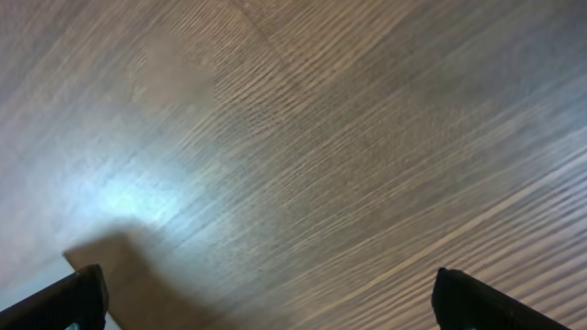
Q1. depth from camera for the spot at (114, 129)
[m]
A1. 0.243 m.

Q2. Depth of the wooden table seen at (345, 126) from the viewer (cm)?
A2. 21.4 cm.

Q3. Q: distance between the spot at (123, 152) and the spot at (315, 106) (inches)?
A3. 5.7 in.

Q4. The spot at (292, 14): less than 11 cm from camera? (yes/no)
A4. No.

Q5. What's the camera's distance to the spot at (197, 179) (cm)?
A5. 23.9 cm.

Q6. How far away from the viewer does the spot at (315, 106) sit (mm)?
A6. 215 mm.

